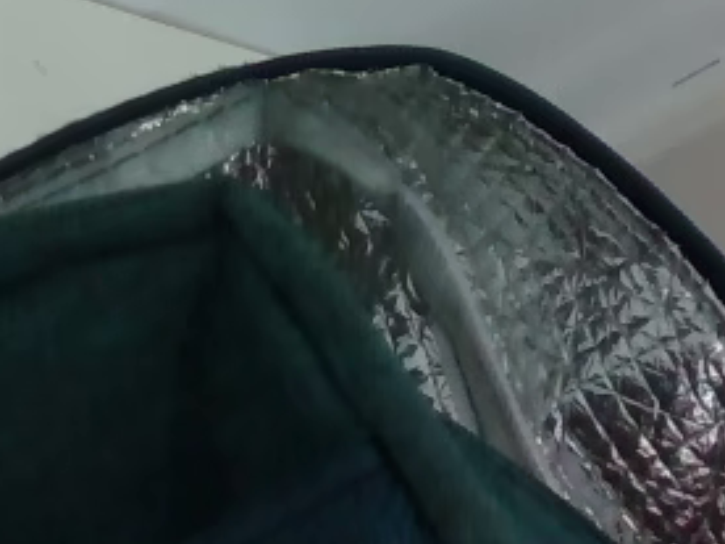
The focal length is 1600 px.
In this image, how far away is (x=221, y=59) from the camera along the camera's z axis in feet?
2.52

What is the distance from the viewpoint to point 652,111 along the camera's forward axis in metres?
1.35

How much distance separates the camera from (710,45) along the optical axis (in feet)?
4.05

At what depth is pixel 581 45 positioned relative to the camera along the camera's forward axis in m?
1.07

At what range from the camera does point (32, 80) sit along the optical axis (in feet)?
1.91

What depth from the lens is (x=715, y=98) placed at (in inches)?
55.52

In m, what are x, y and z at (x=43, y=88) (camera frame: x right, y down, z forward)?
(-0.118, -0.068, 0.584)

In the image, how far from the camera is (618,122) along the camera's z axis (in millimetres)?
1343

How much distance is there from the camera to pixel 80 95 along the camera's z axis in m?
0.61

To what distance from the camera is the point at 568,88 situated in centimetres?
116.9
